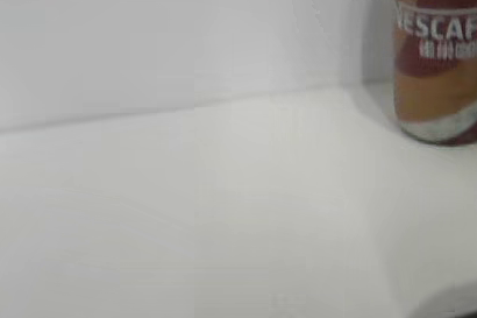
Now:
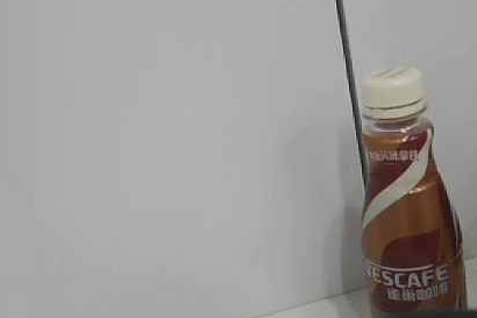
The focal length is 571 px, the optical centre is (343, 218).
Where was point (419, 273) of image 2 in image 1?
[463, 19]
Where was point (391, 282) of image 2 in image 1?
[426, 31]
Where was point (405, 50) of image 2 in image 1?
out of view
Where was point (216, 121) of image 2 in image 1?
out of view
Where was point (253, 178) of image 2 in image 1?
out of view
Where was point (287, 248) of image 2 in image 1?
[301, 12]
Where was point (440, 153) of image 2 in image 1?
out of view
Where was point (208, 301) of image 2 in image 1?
[203, 66]
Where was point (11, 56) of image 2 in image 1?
out of view
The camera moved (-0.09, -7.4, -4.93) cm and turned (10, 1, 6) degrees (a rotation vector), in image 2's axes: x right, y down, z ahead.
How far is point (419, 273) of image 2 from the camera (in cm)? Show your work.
In image 1: (463, 19)
Lens distortion: small
With the camera's turn undone = (463, 19) rotated by (-10, -1, -6) degrees = (432, 115)
Parallax in y = 115 − 273 = -158 px
Pixels from centre = 115 − 218 = -103 px
Depth = (focal length × move down − pixels from centre × move ahead) / parallax = (571 × (-7.4) − (-103) × (-4.93)) / (-158) = (-4225.4 − 507.79) / (-158) = -4733.19 / (-158) = 30.0 cm
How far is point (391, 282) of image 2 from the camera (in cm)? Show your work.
In image 1: (426, 31)
Lens distortion: small
With the camera's turn undone = (426, 31) rotated by (-10, -1, -6) degrees = (399, 130)
Parallax in y = 130 − 282 = -152 px
Pixels from centre = 130 − 218 = -88 px
Depth = (focal length × move down − pixels from centre × move ahead) / parallax = (571 × (-7.4) − (-88) × (-4.93)) / (-152) = (-4225.4 − 433.84) / (-152) = -4659.24 / (-152) = 30.7 cm
